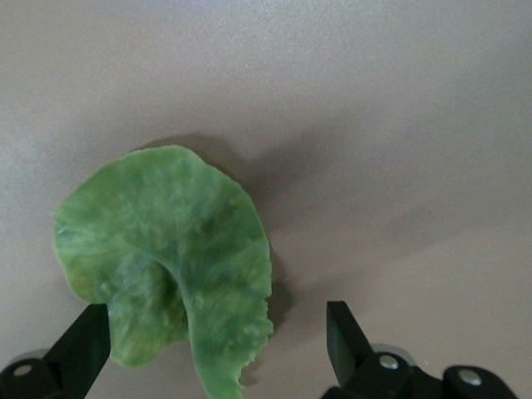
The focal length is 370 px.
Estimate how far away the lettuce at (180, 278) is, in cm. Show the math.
Physical span ≈ 12.9 cm
Edges: (113, 162), (239, 377)
Apparent span = √((239 − 113)² + (377 − 162)²) = 249 px
Distance = focal length × physical span / apparent span = 370 × 12.9 / 249 = 19.2 cm
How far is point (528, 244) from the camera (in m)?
0.18
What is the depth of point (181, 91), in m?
0.17
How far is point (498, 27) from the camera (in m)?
0.15
